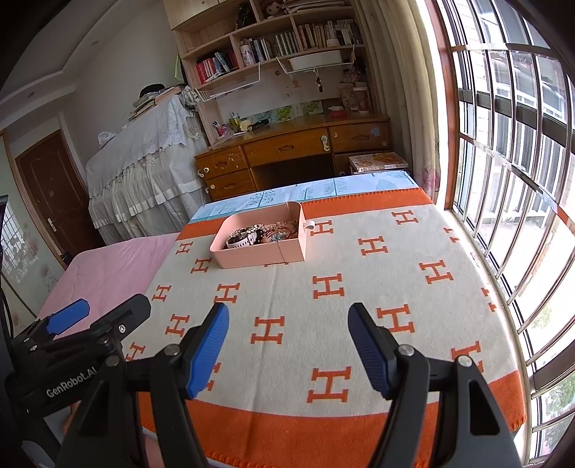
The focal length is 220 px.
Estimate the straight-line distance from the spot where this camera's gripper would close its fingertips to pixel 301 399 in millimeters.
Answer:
157

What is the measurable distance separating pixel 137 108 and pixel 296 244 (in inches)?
72.74

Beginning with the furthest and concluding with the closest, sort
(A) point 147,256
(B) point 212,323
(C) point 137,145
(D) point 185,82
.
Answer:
(C) point 137,145 → (D) point 185,82 → (A) point 147,256 → (B) point 212,323

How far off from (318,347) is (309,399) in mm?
69

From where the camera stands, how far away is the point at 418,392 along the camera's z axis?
0.05 m

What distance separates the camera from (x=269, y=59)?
3.209 ft

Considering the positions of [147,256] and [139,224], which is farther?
[139,224]

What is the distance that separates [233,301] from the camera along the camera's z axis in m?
0.35

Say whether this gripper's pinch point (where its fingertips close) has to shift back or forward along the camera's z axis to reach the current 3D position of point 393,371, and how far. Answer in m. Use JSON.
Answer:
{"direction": "back", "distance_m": 0.064}

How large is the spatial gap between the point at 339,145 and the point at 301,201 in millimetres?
722

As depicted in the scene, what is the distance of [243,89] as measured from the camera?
4.377 ft

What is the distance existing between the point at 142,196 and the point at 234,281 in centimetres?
146.3

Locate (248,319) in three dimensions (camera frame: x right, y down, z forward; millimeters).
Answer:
(-60, 107, 314)

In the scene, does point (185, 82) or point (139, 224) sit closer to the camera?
point (185, 82)

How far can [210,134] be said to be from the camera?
4.549ft

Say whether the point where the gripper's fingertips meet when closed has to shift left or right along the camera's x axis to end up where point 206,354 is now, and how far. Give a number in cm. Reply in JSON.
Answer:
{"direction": "left", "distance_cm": 3.7}

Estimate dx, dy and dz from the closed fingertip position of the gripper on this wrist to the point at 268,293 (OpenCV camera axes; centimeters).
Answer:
(-3.2, 3.5, 21.6)

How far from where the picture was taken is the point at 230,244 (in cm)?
40.6

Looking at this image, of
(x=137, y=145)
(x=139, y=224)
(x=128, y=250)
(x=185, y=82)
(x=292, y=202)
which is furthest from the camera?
(x=139, y=224)

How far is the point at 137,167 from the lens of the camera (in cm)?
128.5

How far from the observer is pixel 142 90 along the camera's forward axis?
44.42 inches

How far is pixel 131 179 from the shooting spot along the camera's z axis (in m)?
1.32

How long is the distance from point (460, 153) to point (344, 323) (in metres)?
0.95

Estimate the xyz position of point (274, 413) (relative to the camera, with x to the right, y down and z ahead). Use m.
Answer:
(-0.016, 0.188, 0.200)

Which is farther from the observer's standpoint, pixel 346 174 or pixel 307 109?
pixel 307 109

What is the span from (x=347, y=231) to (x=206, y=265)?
0.30m

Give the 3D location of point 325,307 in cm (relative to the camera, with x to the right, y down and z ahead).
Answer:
(5.1, 8.2, 29.8)
